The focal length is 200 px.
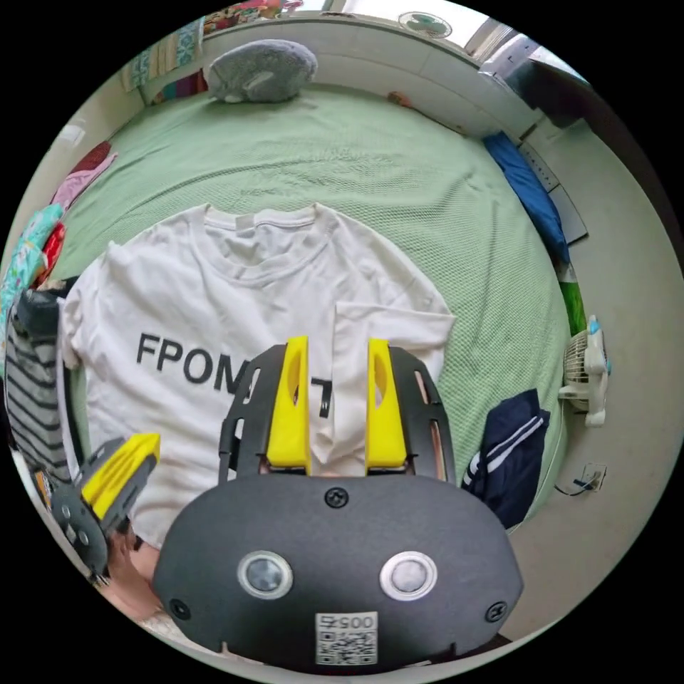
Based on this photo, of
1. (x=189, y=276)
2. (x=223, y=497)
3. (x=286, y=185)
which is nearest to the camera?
(x=223, y=497)

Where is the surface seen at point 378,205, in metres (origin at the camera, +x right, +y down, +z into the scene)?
(0.069, -0.259, 0.309)

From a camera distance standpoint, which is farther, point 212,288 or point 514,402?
point 514,402

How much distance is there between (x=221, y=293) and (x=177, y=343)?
9.2 cm

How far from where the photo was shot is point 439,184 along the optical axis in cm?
36.3

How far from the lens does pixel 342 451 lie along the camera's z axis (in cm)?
22.9

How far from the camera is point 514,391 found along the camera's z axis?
31.0 cm

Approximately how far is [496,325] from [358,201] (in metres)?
0.35

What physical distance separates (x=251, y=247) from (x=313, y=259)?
90mm

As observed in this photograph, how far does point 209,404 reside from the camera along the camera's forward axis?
0.707ft

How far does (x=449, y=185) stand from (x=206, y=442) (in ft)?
2.40

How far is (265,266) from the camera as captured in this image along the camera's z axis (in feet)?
0.81

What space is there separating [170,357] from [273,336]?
15.3 cm

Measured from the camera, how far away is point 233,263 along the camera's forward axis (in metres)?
0.24

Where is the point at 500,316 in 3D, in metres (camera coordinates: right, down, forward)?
(0.325, -0.062, 0.329)

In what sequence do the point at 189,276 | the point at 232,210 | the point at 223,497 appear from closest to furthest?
the point at 223,497 < the point at 189,276 < the point at 232,210

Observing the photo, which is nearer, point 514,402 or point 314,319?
point 314,319

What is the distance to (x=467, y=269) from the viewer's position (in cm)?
32.0

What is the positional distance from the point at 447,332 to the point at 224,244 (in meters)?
0.34

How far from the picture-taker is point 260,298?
0.24 m

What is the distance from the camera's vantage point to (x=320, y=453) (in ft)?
0.74

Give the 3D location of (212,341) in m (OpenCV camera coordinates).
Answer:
(-0.164, -0.007, 0.225)
